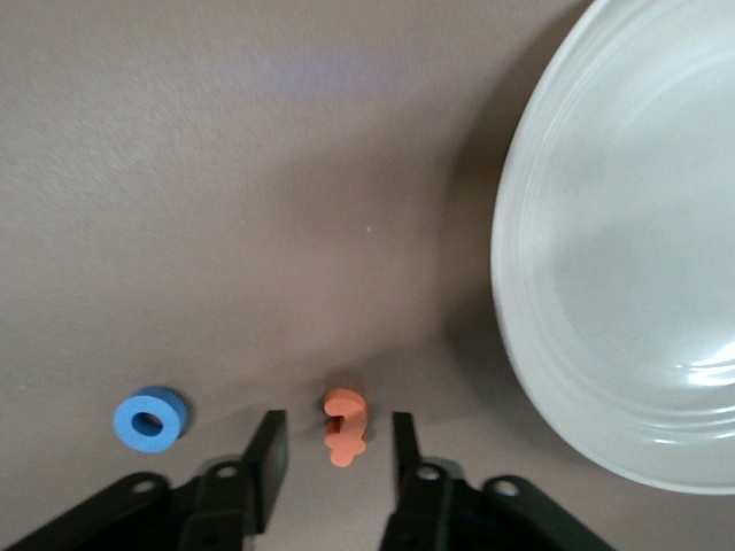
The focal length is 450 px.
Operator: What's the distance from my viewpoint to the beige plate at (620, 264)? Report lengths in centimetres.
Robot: 16 cm
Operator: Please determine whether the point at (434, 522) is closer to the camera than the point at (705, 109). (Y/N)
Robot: Y
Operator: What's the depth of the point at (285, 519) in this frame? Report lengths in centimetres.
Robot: 19 cm
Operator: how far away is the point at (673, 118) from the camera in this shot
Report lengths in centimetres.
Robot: 15 cm
